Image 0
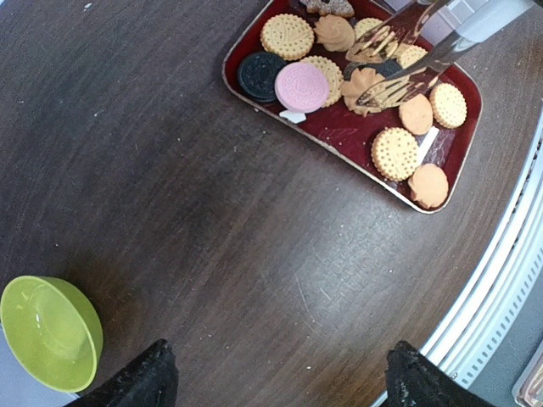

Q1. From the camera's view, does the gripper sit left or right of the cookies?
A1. Left

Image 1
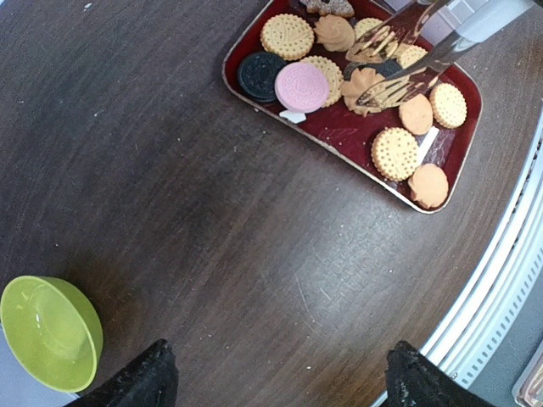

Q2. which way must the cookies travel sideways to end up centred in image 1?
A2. Left

